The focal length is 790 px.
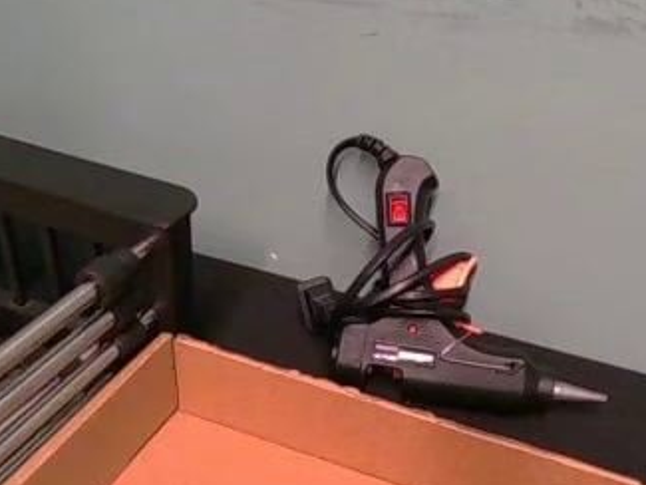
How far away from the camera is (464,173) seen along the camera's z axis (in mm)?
364

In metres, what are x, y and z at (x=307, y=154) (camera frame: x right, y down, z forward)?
(-0.007, -0.043, 0.397)

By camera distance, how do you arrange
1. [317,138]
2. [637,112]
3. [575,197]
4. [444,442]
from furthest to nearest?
[317,138], [575,197], [637,112], [444,442]

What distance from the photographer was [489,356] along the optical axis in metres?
0.340

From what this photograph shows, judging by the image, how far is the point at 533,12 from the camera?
0.319 metres

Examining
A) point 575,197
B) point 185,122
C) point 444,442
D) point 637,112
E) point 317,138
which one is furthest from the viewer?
point 185,122

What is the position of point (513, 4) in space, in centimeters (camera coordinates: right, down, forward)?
(7.8, -9.7, 32.2)

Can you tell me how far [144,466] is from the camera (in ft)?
1.031

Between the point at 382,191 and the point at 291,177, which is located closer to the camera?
the point at 382,191

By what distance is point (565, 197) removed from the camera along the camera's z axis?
34.8cm

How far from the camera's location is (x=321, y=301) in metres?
0.371

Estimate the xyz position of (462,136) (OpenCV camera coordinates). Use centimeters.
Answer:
(6.3, -4.8, 35.7)

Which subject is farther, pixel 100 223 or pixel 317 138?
pixel 317 138

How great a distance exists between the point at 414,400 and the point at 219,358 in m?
0.092

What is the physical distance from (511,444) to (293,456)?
0.094 metres

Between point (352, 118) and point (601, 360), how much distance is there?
0.172 meters

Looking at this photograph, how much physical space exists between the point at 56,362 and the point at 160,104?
184 millimetres

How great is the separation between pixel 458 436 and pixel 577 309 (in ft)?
0.397

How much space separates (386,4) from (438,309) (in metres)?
0.133

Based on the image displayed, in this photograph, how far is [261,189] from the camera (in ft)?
1.377

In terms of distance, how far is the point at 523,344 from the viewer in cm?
39.3

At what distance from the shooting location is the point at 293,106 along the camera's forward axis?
1.273 ft

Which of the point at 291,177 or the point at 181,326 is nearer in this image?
the point at 181,326
